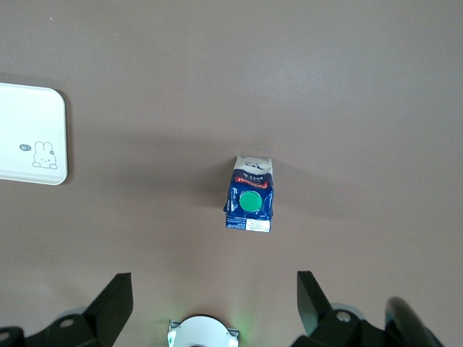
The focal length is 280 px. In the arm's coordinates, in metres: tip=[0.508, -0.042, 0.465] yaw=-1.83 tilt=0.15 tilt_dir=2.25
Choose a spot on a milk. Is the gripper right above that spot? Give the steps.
Milk: pixel (249, 203)
Spot straight below the gripper: (244, 152)
Error right in the picture ≈ 0.016 m
Error up in the picture ≈ -0.048 m
Picture right, in the arm's axes = (cos(yaw), sin(yaw)) = (cos(-1.83), sin(-1.83)) = (-0.256, -0.967)
Picture up, in the arm's axes = (-sin(yaw), cos(yaw)) = (0.967, -0.256)
Move = error right × picture right + error up × picture up = 0.016 × (-0.256, -0.967) + (-0.048) × (0.967, -0.256) = (-0.051, -0.003) m
Target = tip + move = (0.508, -0.042) + (-0.051, -0.003) = (0.457, -0.045) m
Distance to move = √((-0.051)² + (-0.003)²) = 0.051 m
Lined up (within 0.02 m)? 0.051 ≥ 0.02, so no
